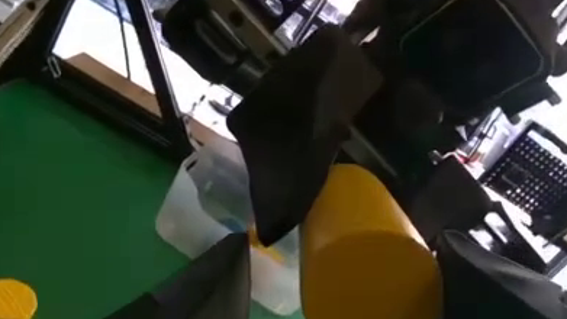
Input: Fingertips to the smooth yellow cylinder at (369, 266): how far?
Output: 0.013 m
